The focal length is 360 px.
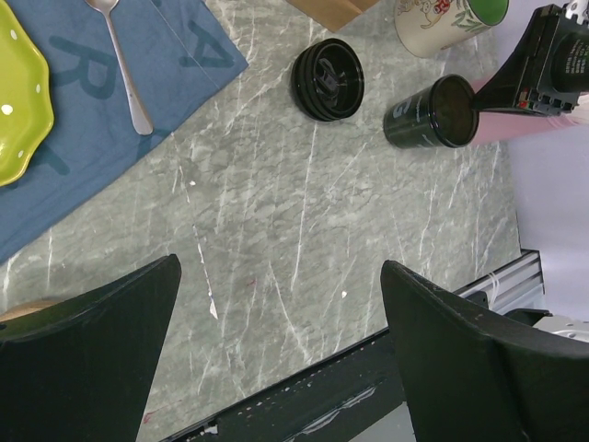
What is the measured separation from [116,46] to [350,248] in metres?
0.353

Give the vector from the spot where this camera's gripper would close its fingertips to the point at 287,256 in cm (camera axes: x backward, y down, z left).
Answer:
(-29.4, 2.3, 0.1)

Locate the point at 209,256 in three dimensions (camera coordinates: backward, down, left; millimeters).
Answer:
(-395, 36, 92)

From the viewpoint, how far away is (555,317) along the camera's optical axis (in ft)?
1.490

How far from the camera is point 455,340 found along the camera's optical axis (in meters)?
0.081

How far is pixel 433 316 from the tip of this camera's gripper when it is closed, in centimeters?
7.1

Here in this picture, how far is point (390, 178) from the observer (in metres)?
0.524

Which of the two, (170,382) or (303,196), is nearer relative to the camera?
(170,382)

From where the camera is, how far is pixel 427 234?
564 millimetres

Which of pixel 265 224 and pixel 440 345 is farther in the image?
pixel 265 224

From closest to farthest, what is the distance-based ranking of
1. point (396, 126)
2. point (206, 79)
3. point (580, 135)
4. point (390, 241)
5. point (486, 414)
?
point (486, 414) < point (206, 79) < point (396, 126) < point (390, 241) < point (580, 135)

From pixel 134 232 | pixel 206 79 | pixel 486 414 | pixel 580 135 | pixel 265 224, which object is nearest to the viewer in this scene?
pixel 486 414

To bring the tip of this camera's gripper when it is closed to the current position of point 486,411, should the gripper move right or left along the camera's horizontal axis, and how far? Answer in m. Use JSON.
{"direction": "right", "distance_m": 0.043}

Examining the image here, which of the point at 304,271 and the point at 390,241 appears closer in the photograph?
the point at 304,271

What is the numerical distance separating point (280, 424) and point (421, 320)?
16.02 inches

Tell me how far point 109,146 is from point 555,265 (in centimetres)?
79.7

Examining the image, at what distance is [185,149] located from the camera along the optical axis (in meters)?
0.380

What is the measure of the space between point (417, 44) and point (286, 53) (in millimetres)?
214

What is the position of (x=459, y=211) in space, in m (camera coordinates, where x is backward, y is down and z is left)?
(-0.602, -0.020, -0.279)

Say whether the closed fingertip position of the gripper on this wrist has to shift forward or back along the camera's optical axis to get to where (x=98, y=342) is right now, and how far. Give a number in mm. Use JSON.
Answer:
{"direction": "back", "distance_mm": 60}

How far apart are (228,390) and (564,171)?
66.5cm

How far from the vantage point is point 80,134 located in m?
0.329

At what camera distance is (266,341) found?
43.1 centimetres

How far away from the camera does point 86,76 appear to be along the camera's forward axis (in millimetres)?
331

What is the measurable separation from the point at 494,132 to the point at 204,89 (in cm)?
43.8

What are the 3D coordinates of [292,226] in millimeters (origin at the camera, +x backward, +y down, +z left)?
(-445, 5, 1)

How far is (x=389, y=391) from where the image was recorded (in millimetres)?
525
